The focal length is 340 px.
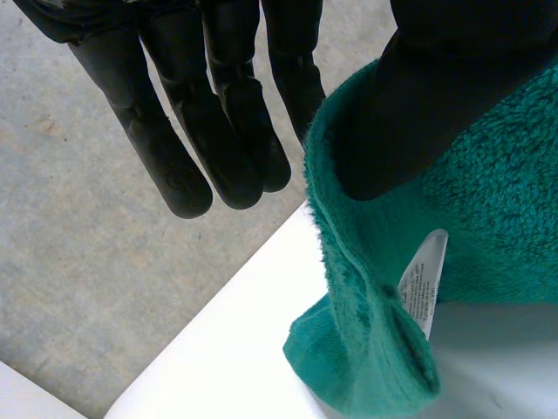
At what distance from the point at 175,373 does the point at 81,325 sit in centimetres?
19.6

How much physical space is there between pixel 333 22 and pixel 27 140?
0.603 metres

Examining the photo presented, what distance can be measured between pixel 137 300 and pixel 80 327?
0.100 meters

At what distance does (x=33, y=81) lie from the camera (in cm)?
54.1

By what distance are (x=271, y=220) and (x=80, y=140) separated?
14.26 inches

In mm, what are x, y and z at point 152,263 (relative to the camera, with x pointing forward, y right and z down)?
(615, -230, 91)

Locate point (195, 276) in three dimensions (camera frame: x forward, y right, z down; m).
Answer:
(0.642, -0.158, 0.120)

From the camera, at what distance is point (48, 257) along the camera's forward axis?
0.564m

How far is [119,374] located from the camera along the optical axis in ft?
2.000

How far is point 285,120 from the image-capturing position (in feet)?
2.222

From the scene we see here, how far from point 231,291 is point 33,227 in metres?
0.342

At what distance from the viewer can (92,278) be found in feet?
1.925

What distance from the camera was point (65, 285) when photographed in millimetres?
574

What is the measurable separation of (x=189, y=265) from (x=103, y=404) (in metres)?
0.285

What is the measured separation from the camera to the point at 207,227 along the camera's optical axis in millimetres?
642

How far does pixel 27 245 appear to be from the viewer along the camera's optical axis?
0.553m

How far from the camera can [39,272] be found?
1.840 feet

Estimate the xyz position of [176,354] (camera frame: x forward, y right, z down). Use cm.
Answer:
(57.6, -17.5, 24.1)
